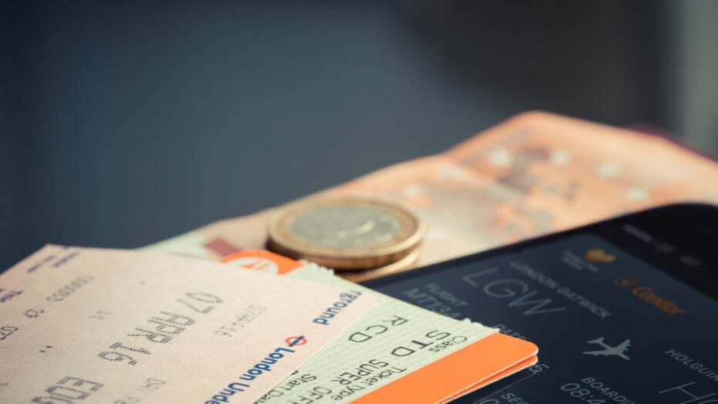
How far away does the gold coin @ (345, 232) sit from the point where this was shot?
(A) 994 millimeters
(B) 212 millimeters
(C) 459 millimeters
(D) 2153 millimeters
(B) 212 millimeters
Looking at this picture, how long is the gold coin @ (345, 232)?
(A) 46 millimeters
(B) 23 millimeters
(B) 23 millimeters
